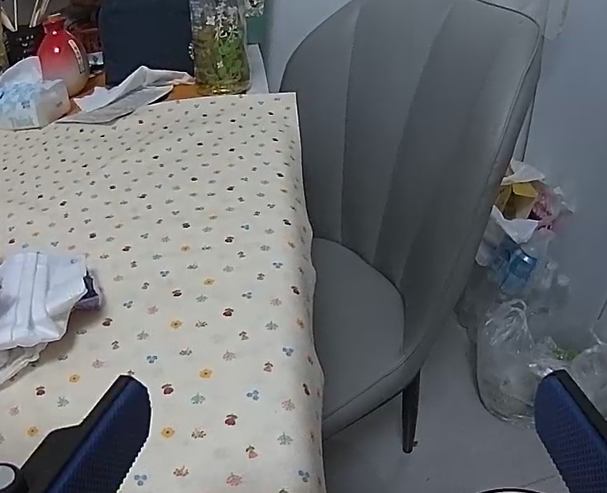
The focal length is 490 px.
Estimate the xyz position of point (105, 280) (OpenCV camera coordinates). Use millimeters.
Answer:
(-158, 27, 366)

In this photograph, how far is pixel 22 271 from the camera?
0.32 m

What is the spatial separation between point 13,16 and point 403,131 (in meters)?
0.85

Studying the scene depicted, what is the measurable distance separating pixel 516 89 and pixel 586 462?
0.54 meters

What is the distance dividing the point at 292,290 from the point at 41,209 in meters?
0.29

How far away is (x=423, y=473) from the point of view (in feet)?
3.14

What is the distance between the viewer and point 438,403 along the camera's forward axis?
1104 mm

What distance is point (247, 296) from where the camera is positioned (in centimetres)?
35.0

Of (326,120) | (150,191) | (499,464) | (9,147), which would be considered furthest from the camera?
(499,464)

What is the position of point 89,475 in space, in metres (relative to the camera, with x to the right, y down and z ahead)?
(-0.042, 0.044, 0.080)

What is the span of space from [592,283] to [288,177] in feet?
3.02

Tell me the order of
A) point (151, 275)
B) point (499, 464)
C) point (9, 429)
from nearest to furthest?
point (9, 429), point (151, 275), point (499, 464)

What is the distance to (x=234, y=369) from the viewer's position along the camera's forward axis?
0.29 metres

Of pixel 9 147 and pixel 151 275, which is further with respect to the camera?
pixel 9 147

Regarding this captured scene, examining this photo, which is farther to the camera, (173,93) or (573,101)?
(573,101)

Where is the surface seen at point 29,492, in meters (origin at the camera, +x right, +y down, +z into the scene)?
(-0.048, 0.043, 0.067)

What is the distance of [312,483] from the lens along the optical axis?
9.52 inches

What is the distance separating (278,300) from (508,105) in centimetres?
37.1

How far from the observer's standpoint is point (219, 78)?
0.70m

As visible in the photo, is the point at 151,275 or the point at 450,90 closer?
the point at 151,275

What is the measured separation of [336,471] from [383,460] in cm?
10.7

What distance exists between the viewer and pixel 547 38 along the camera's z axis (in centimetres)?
99.9

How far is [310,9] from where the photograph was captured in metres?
1.04
